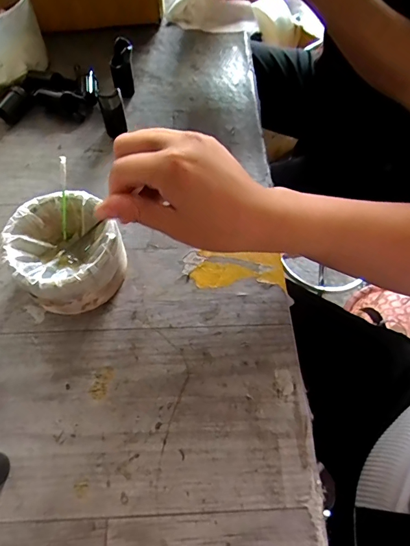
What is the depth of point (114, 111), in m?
0.386
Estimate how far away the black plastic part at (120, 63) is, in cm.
41.9
